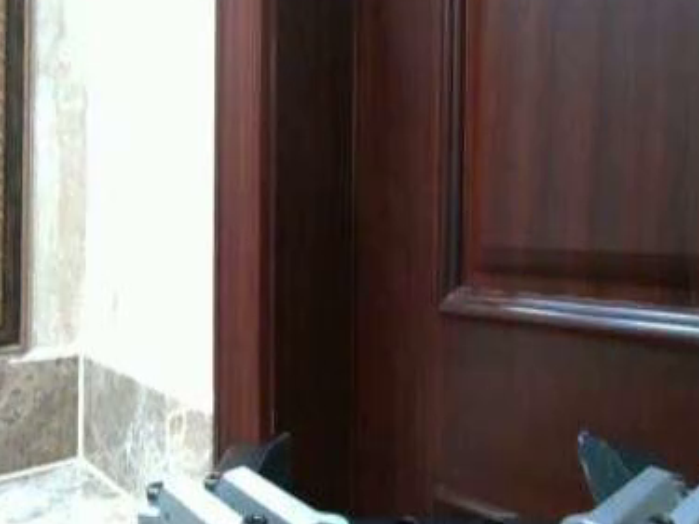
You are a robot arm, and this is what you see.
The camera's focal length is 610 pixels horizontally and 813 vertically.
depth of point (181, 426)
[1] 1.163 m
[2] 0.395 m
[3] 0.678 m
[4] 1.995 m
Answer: 3
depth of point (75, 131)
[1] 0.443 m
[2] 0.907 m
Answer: 2
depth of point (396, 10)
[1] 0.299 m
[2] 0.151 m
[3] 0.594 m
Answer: 3
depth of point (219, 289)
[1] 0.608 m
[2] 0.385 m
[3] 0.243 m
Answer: 1
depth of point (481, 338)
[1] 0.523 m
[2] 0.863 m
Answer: 1
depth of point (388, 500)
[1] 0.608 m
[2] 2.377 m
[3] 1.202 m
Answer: 1
